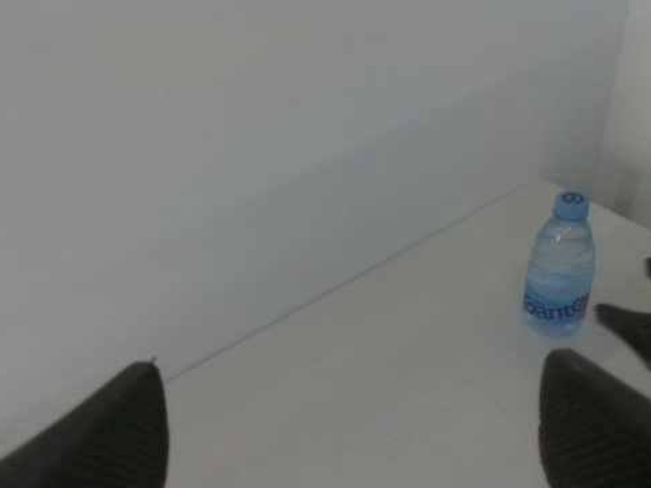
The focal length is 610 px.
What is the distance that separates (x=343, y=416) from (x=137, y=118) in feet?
1.130

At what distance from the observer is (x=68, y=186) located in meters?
0.505

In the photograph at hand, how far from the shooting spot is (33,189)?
1.604 feet

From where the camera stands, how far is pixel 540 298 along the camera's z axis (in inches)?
25.03

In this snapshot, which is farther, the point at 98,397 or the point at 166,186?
the point at 166,186

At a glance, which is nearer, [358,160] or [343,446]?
[343,446]

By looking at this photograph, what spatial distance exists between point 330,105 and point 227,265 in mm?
196

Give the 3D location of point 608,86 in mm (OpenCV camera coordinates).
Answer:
(415, -232, 897)

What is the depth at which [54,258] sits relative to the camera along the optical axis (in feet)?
1.735

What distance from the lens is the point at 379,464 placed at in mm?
572

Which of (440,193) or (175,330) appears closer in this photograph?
(175,330)

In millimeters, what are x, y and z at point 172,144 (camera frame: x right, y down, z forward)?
(-133, -87, 540)

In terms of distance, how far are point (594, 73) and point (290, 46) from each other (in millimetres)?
512

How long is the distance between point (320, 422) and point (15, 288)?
30.7 centimetres

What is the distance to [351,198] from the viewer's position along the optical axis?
2.307 feet

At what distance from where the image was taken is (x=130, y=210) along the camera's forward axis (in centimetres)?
54.7

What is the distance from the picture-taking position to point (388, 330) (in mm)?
703

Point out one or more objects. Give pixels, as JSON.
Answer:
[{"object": "water bottle", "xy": [560, 265]}]
